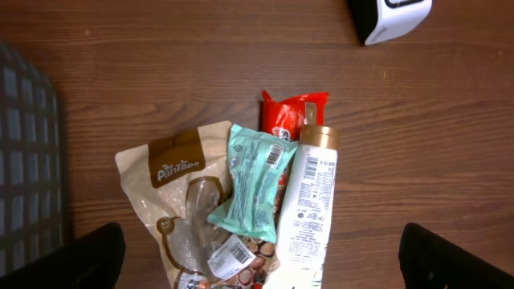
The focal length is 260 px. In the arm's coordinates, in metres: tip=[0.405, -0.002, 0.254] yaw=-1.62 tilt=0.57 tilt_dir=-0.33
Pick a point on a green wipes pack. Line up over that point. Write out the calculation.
Green wipes pack: at (261, 153)
Spot straight below the gripper: (224, 188)
Gap right in the image ~ 0.042 m
Gap up in the image ~ 0.043 m
Image right, in the arm's axes = (cos(yaw), sin(yaw)) = (cos(-1.62), sin(-1.62)) = (-0.049, -0.999)
Image up, in the arm's axes = (-sin(yaw), cos(yaw)) = (0.999, -0.049)
Move = gap right * image right + gap up * image up = 0.042 * (-0.049, -0.999) + 0.043 * (0.999, -0.049) = (0.041, -0.044) m
New position = tip + move = (0.405, -0.002) + (0.041, -0.044) = (0.446, -0.046) m
Length of the move = sqrt(0.041**2 + (-0.044)**2) = 0.060 m
Lined up already (within 0.02 m)? 0.060 >= 0.02, so no
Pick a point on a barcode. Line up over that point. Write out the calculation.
Barcode: at (311, 165)
Spot straight below the gripper: (224, 188)
Gap right in the image ~ 0.097 m
Gap up in the image ~ 0.029 m
Image right, in the arm's axes = (cos(yaw), sin(yaw)) = (cos(-1.62), sin(-1.62)) = (-0.049, -0.999)
Image up, in the arm's axes = (-sin(yaw), cos(yaw)) = (0.999, -0.049)
Move = gap right * image right + gap up * image up = 0.097 * (-0.049, -0.999) + 0.029 * (0.999, -0.049) = (0.024, -0.098) m
New position = tip + move = (0.405, -0.002) + (0.024, -0.098) = (0.429, -0.100) m
Length of the move = sqrt(0.024**2 + (-0.098)**2) = 0.101 m
Lined up already (within 0.02 m)? 0.101 >= 0.02, so no
